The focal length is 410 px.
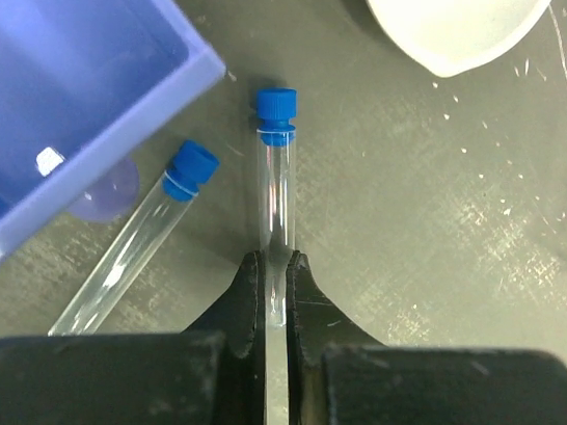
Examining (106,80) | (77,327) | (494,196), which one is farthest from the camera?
(494,196)

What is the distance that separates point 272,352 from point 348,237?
0.231 ft

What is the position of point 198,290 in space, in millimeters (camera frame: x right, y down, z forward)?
(-32, 29, 152)

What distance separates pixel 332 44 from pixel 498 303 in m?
0.138

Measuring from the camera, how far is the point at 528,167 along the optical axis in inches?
6.53

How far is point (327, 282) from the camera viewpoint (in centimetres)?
16.3

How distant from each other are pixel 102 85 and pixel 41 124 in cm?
2.2

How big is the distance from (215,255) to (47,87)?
7.6 centimetres

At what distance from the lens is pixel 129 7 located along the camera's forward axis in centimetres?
11.5

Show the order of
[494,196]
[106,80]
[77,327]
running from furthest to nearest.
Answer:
[494,196] > [77,327] > [106,80]

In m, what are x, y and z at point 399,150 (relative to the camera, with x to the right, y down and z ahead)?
(0.043, -0.023, 0.151)

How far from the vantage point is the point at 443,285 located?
17.6cm

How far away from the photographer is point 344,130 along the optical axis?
144 millimetres

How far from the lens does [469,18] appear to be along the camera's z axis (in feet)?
0.407

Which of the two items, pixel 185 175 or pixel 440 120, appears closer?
pixel 185 175

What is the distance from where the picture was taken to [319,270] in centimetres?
16.0

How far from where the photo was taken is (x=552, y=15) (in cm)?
14.7

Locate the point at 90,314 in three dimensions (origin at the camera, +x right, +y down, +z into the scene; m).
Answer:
(-0.070, 0.037, 0.145)

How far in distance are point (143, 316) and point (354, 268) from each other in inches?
3.28

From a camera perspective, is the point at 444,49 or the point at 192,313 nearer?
the point at 444,49

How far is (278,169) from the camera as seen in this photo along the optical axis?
13.3cm

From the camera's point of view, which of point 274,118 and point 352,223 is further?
point 352,223

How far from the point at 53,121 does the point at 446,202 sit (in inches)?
5.62
